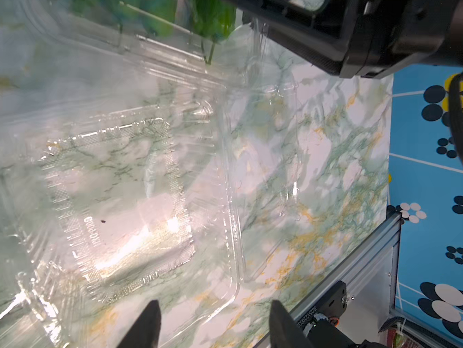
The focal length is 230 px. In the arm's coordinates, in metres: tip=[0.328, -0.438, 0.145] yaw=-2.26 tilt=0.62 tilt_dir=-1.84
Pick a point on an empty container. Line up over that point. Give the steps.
Empty container: at (119, 203)
Spot straight below the gripper: (129, 218)
Error right in the image: about -0.007 m
Error up in the image: about 0.015 m
Image right, in the arm's axes = (cos(yaw), sin(yaw)) = (cos(-2.26), sin(-2.26)) = (-0.636, -0.772)
Image up, in the arm's axes = (-sin(yaw), cos(yaw)) = (0.772, -0.636)
Move = error right * image right + error up * image up = -0.007 * (-0.636, -0.772) + 0.015 * (0.772, -0.636) = (0.016, -0.004) m
New position = tip + move = (0.328, -0.438) + (0.016, -0.004) = (0.344, -0.442) m
Length of the move = sqrt(0.016^2 + (-0.004)^2) = 0.016 m
Lined up before moving (within 0.02 m)? 0.016 < 0.02, so yes
